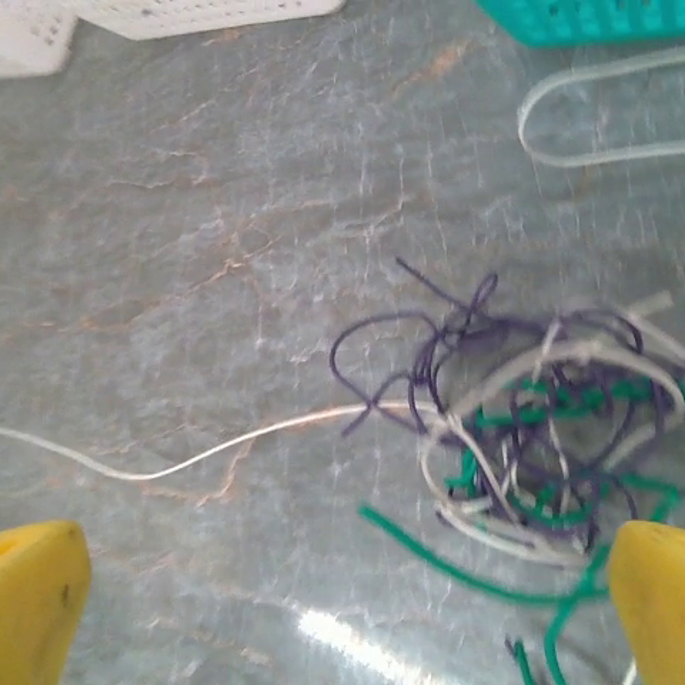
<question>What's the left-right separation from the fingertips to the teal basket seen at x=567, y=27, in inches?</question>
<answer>About 3.4 inches right, I think.</answer>
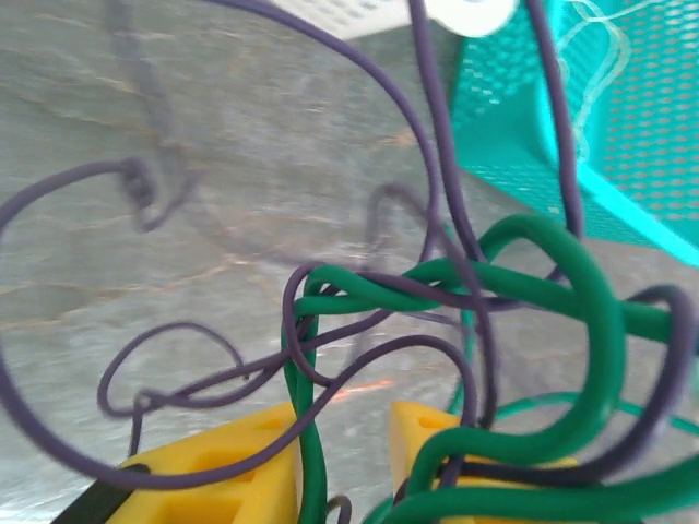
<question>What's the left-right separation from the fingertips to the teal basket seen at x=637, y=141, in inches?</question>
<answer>About 10.7 inches right, I think.</answer>
